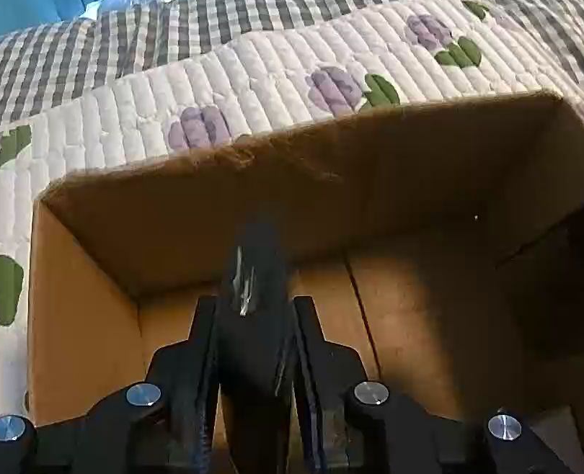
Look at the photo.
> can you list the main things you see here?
there's an open cardboard box, a quilted floral cloth, black gripper fingers and a dark blurry object between them.
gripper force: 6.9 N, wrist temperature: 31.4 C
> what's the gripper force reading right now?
6.9 N
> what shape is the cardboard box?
it's rectangular with an open top.
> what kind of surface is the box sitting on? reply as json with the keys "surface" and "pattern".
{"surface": "quilted fabric", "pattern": "purple flowers and green leaves on white, with a checked part"}
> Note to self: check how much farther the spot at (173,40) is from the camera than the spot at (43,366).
0.238 m
